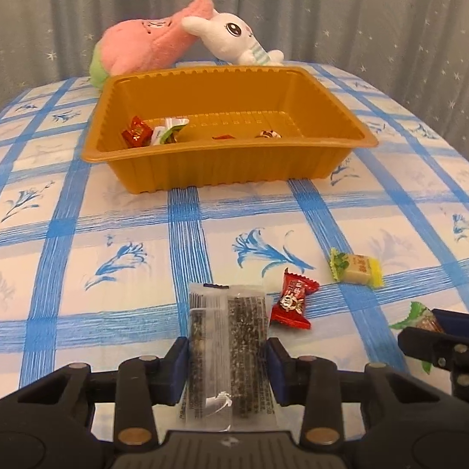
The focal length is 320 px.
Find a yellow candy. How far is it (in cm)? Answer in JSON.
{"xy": [357, 268], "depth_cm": 23.0}
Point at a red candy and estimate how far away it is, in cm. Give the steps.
Position in the image: (292, 304)
Opposite edges: (288, 327), (303, 275)
Apparent span = √((303 - 288)² + (327 - 275)²) = 54 px
True span ≈ 3.7 cm
Depth = focal length · true span / apparent span = 320 · 3.7 / 54 = 21.9 cm
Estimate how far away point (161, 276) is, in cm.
23.3
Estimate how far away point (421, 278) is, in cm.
24.1
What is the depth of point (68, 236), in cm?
25.6
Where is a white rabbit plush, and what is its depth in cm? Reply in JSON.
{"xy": [232, 36], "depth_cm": 40.9}
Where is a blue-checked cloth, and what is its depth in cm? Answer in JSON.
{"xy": [65, 252], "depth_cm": 24.4}
